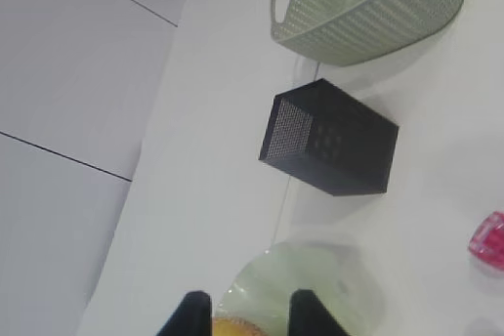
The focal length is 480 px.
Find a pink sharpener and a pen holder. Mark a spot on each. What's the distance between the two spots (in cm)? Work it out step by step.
Pink sharpener: pixel (500, 241), depth ≈ 34.5 cm
Pen holder: pixel (327, 139), depth ≈ 42.8 cm
Difference in the image plane ≈ 13.6 cm
Depth difference = 42.8 - 34.5 = 8.3 cm
Straight-line distance = √(difference in the image plane² + depth difference²) = √(13.6² + 8.3²) = 15.9 cm
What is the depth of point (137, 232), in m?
0.972
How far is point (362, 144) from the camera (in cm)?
45.4
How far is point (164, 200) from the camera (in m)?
0.911
